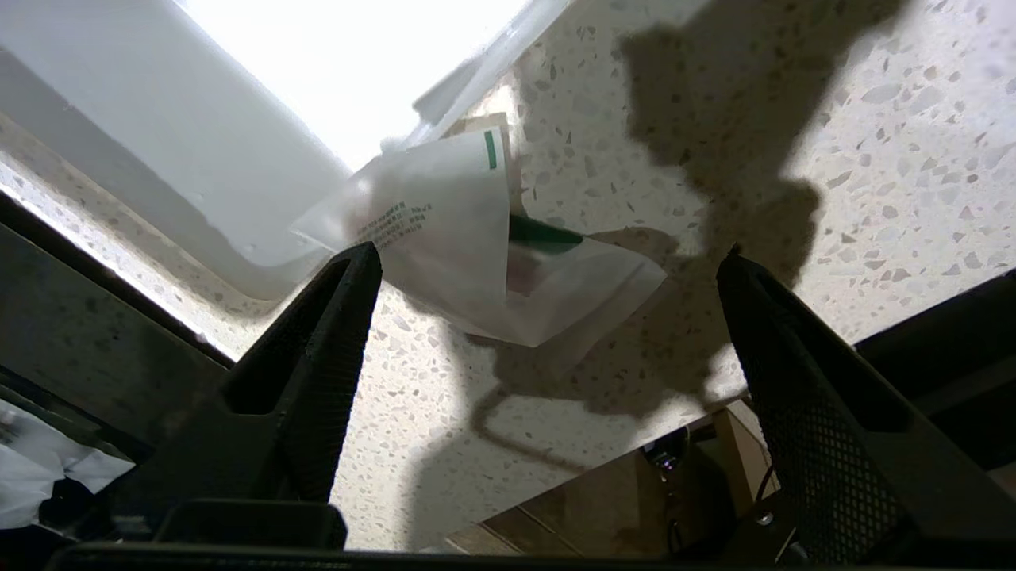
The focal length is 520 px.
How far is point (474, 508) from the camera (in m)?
0.233
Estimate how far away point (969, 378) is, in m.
0.267
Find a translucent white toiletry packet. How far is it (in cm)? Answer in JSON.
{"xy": [541, 282], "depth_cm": 15.4}
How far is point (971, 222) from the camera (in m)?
0.133
